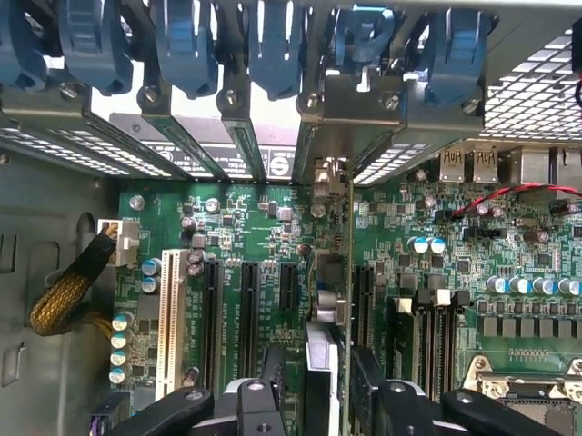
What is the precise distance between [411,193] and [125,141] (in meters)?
0.149

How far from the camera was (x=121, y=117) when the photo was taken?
9.9cm

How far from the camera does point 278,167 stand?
202 millimetres

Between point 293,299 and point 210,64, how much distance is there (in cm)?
13.7

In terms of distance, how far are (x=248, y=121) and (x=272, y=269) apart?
4.61 inches

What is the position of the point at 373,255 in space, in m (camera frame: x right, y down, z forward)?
(0.046, 0.019, 0.200)

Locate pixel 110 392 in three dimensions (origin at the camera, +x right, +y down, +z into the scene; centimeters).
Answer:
(-9.7, 9.3, 19.2)

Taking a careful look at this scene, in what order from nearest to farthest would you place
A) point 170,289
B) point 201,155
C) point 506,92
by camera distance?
1. point 506,92
2. point 201,155
3. point 170,289

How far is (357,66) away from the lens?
3.52 inches

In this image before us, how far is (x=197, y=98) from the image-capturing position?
9.0 cm

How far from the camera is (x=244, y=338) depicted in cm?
19.5

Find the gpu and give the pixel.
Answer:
(329,300)

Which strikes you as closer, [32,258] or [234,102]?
[234,102]

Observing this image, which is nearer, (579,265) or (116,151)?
(116,151)

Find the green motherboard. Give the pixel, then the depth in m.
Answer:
(255, 228), 0.199 m

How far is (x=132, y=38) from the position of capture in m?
0.084

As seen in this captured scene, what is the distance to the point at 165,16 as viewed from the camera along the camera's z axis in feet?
0.244

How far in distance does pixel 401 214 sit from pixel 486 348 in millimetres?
89

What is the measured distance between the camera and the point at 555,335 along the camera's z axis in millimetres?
194
